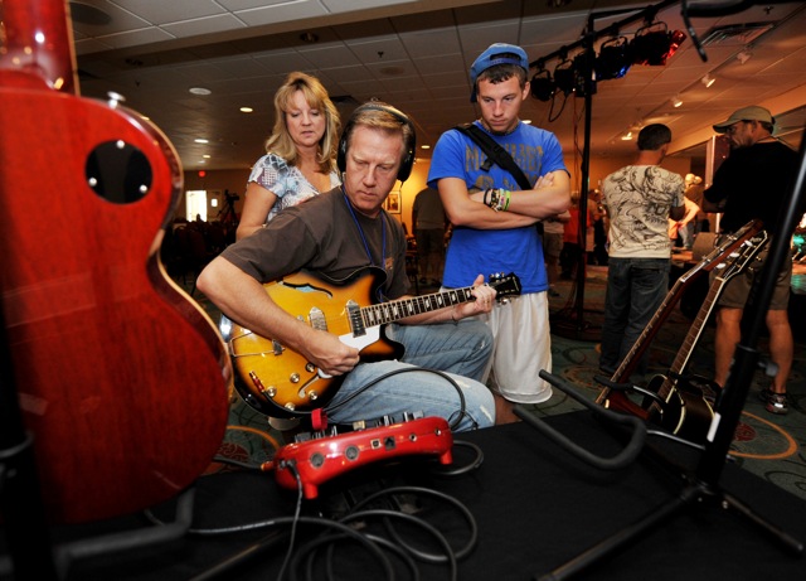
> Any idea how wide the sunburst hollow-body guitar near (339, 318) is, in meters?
Around 0.346 m across.
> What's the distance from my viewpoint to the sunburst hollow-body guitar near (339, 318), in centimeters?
160.7 cm, roughly.
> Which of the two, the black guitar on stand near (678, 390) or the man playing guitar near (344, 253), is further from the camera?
The black guitar on stand is farther.
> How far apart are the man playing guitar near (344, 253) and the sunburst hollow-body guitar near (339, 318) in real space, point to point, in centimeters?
I get 20.4 cm.
